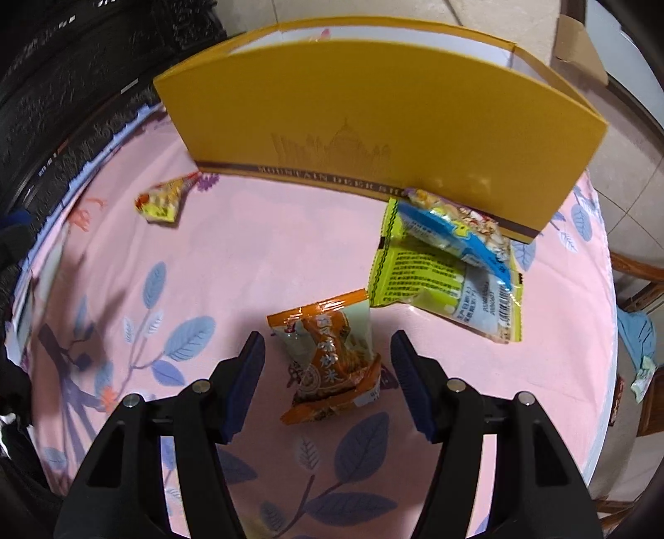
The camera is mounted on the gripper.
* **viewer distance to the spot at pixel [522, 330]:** 126 mm
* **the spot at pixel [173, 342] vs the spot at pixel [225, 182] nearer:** The spot at pixel [173, 342]
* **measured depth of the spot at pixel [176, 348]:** 147 mm
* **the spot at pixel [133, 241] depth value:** 202 mm
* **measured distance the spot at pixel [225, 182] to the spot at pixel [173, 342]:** 153 mm
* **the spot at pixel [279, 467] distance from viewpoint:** 107 mm
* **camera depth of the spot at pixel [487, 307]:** 123 mm
